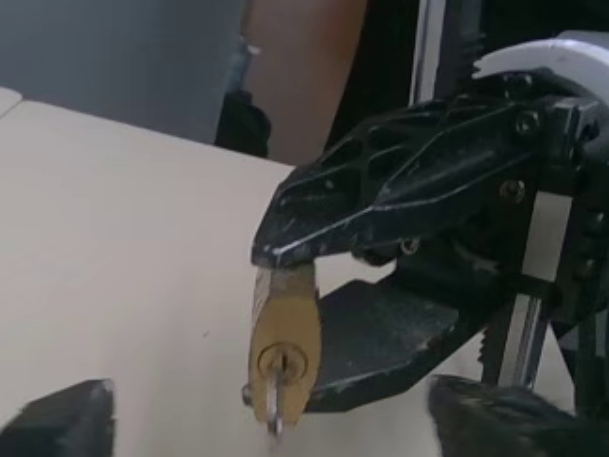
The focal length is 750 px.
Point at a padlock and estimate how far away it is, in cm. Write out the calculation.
Position in the image: (282, 343)
Opposite edges: (277, 433), (292, 267)
Size in the image = sqrt((292 - 277)^2 + (433 - 267)^2) = 167 px
Real size: about 2.6 cm
Depth = focal length * real size / size in the image = 750 * 2.6 / 167 = 11.7 cm
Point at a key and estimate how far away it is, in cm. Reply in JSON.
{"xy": [271, 410], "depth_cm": 11.5}
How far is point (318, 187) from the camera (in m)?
0.120
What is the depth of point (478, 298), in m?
0.163
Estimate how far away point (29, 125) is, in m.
0.485
